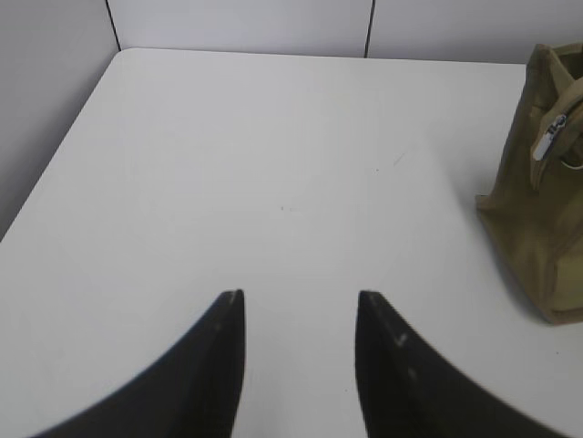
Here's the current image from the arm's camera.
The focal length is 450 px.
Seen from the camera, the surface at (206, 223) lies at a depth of 452 mm.
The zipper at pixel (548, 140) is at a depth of 331 mm.
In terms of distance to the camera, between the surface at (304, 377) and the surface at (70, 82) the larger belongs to the surface at (70, 82).
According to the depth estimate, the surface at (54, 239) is 428 mm from the camera.
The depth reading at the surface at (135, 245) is 427 mm.
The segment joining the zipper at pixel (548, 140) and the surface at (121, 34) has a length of 616 mm.
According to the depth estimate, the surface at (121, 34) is 690 mm from the camera.
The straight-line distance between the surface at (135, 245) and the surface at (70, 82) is 290 mm.
